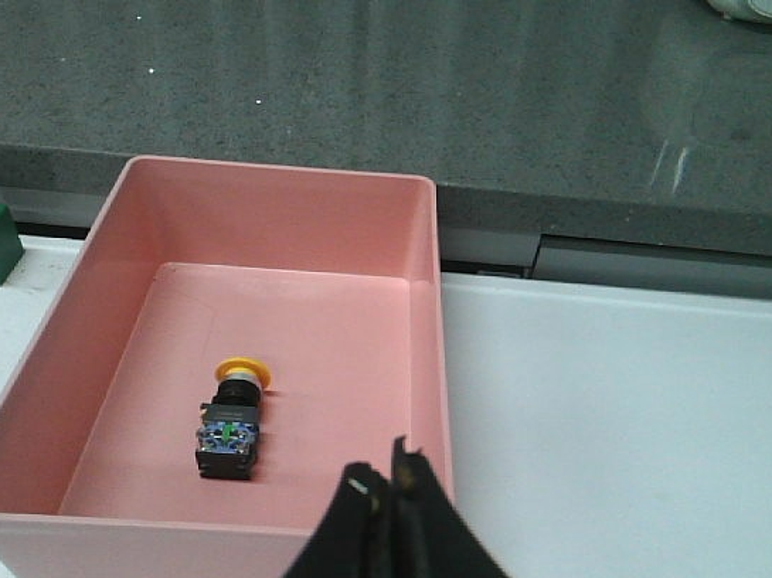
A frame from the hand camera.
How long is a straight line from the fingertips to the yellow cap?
About 37.6 cm.

